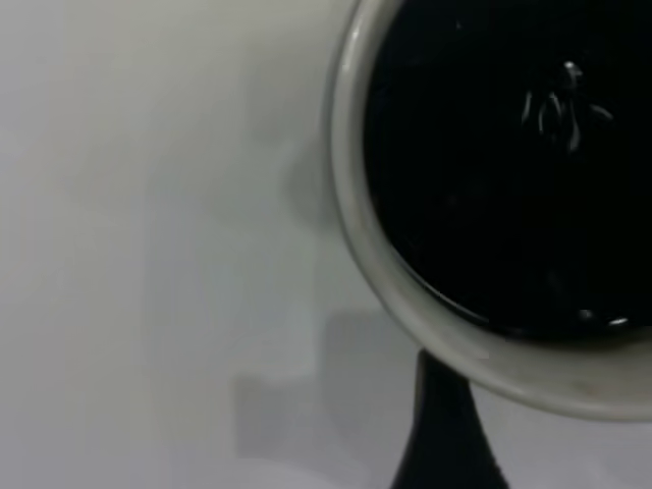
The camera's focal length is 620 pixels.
Point [94, 422] — depth? -> 20.6 centimetres.
Where along the depth axis is point [256, 422], counting from the camera? -> 20.0 centimetres.
Can you tell how far point [281, 440] is from the camera? -> 20.0 centimetres.
distance from camera to point [383, 422]? -> 19.3 centimetres.
